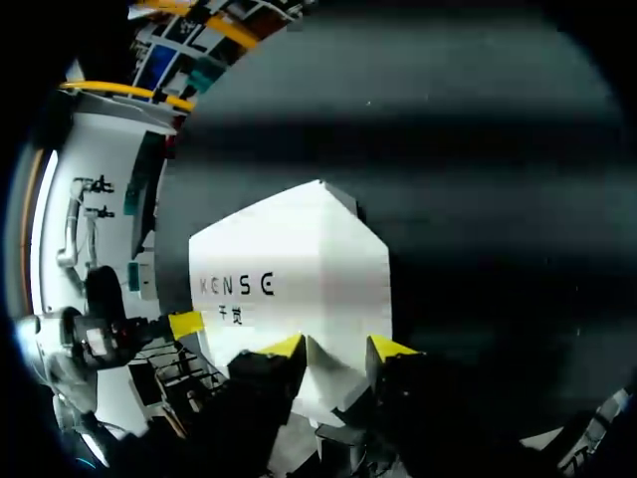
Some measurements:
the spot at x=256, y=167 range from camera - 213 millimetres
less depth (the spot at x=348, y=272 vs the spot at x=190, y=292) - the spot at x=348, y=272
real distance the spot at x=256, y=167 to the spot at x=357, y=332 - 205 millimetres
measured depth of the spot at x=481, y=191 - 105 millimetres
direct distance the spot at x=299, y=375–the spot at x=190, y=292 - 322 millimetres
the spot at x=299, y=229 distance from viewpoint - 123 millimetres
